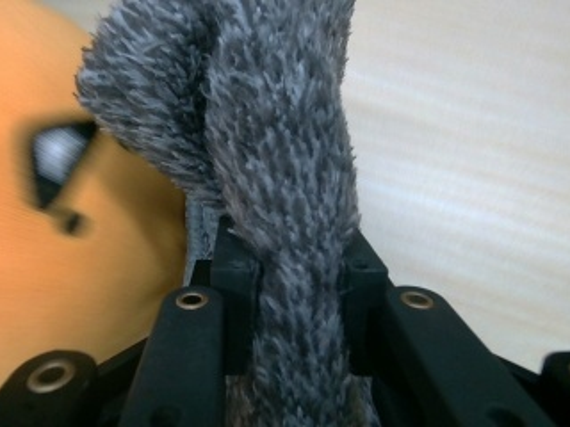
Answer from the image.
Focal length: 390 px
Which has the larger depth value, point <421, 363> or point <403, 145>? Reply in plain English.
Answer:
Point <403, 145> sits farther back.
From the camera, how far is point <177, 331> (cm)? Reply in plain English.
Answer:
Estimated at 6.2 cm.
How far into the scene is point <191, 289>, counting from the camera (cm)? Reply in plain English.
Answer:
7.5 cm.
